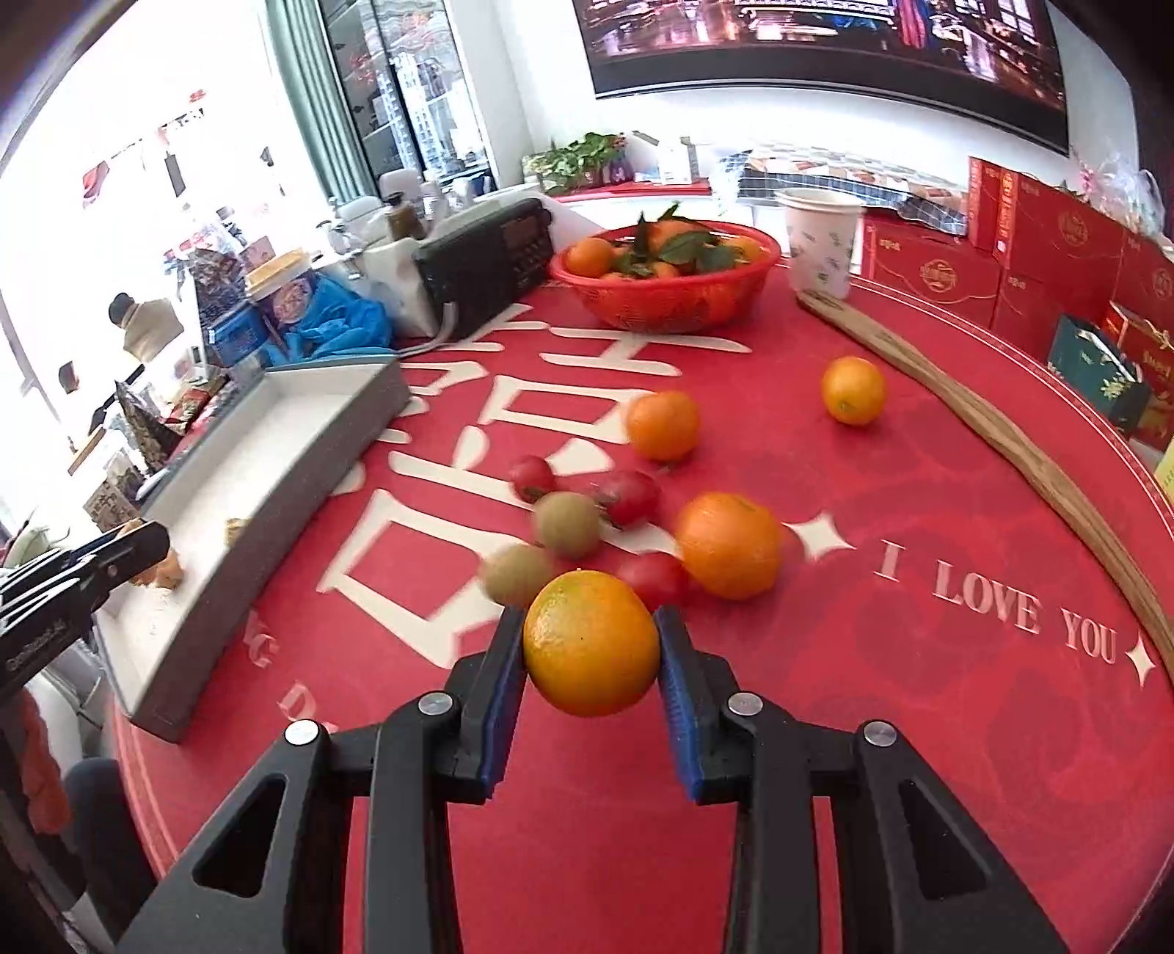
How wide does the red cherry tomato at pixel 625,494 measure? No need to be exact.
1in
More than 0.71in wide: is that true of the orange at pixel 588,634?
yes
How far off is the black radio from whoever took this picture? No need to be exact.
14in
